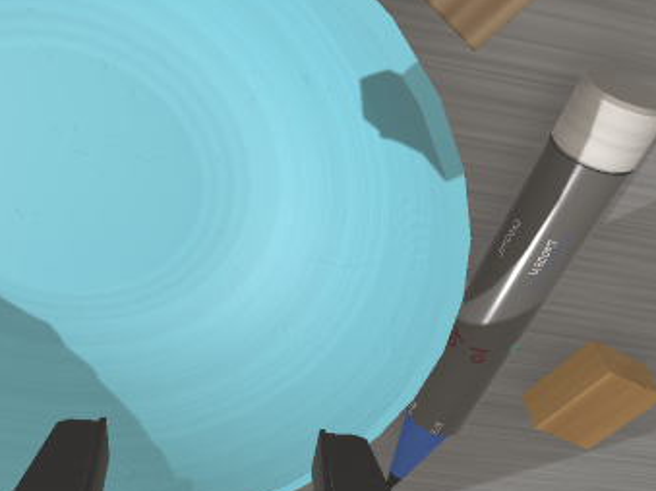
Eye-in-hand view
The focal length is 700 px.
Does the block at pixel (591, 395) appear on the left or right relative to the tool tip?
right
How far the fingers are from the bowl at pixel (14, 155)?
around 3.3 inches
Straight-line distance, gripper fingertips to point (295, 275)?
around 2.7 inches
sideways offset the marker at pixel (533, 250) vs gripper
right: 2.7 inches
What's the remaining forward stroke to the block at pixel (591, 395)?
around 2.6 inches
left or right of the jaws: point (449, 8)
right
